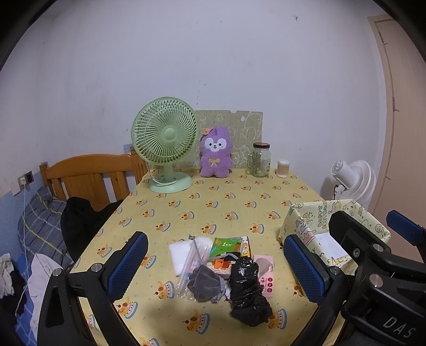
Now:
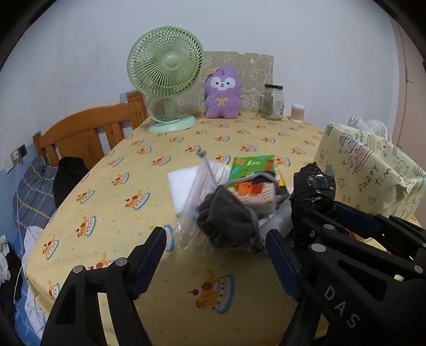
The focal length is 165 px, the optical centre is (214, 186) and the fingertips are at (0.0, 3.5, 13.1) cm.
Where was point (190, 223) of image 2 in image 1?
[184, 283]
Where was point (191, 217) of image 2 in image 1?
[185, 279]
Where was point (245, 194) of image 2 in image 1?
[218, 268]
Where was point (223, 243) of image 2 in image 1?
[201, 298]
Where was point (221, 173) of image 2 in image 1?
[205, 250]
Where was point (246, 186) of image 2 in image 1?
[219, 262]
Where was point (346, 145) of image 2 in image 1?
[299, 227]
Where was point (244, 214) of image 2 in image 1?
[215, 281]
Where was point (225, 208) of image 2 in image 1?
[203, 280]
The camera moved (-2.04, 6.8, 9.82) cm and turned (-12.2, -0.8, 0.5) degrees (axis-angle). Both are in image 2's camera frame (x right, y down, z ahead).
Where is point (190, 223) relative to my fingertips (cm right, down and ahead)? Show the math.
In image 1: (184, 283)
Lens distortion: too large to triangulate
Depth by eye ≈ 15.0 cm
Right of the camera ≈ -2.3 cm
Down from the camera ≈ 3.5 cm
From the fingertips = (right, down, depth) - fingertips = (-2.3, 3.5, 15.0) - (0.0, 3.5, 13.1) = (-2.3, 0.0, 1.9) cm
Is that point where the fingertips would close? no
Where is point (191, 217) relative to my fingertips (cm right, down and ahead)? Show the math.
In image 1: (185, 279)
Lens distortion: too large to triangulate
Depth by eye ≈ 15.1 cm
Right of the camera = (x - centre x) * depth / focal length = (191 - 214) * 15.1 / 165 = -2.1 cm
Down from the camera = (y - centre y) * depth / focal length = (217 - 186) * 15.1 / 165 = 2.8 cm
From the fingertips = (right, down, depth) - fingertips = (-2.1, 2.8, 15.1) - (0.0, 3.5, 13.1) = (-2.1, -0.7, 2.0) cm
Is that point where the fingertips would close? no
